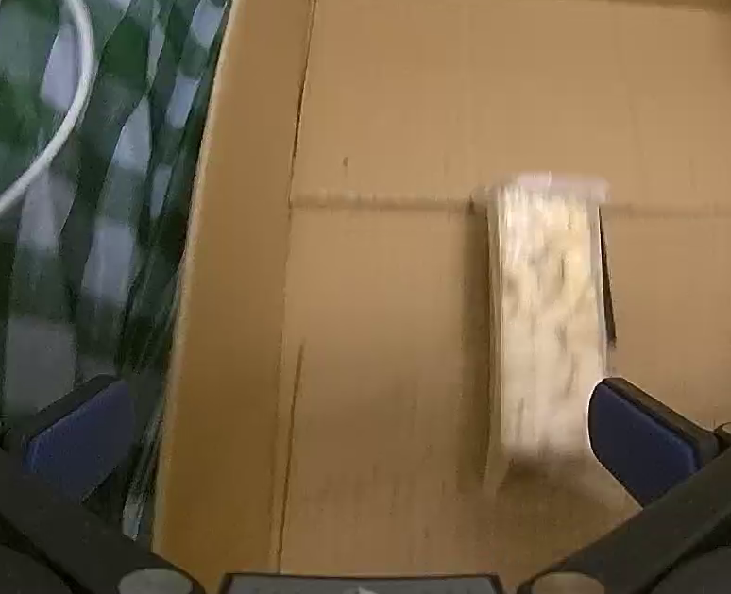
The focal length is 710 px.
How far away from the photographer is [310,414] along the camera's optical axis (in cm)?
25.8

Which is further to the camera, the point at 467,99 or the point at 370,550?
the point at 467,99

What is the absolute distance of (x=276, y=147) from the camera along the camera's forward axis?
264mm

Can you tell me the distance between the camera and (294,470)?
249 millimetres

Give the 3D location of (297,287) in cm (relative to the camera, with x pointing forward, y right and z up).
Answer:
(27.8, -2.7, 0.4)

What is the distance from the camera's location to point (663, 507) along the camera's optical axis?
0.076 meters

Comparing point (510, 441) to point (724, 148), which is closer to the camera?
point (510, 441)

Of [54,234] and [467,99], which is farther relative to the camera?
[467,99]

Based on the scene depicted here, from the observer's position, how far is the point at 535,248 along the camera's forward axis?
253 mm

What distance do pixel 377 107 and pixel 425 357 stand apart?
11.8 cm

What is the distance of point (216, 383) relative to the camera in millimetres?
191

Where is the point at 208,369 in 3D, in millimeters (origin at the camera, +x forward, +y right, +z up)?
(184, -42, -20)

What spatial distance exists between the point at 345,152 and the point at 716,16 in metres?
0.219

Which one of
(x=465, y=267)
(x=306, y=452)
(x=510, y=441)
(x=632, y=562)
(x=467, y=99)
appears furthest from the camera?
(x=467, y=99)

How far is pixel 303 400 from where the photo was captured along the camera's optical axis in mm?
260

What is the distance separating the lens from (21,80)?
21.8cm

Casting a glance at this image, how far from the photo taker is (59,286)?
237mm

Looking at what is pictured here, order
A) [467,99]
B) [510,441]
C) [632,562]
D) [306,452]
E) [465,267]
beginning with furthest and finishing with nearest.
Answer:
[467,99], [465,267], [306,452], [510,441], [632,562]

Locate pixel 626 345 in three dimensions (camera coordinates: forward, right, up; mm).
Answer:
(264, 102, -21)

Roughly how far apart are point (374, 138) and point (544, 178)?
77 mm

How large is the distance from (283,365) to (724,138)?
22.5 centimetres

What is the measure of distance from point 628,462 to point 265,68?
18.9 cm

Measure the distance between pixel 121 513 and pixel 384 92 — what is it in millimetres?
216
